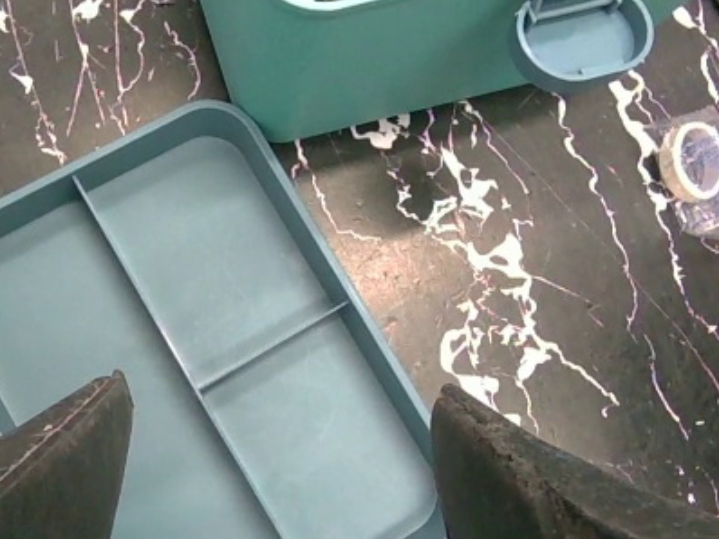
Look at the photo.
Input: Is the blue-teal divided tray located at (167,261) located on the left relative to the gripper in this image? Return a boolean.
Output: True
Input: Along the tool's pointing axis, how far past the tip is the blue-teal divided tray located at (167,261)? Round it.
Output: About 14 centimeters.
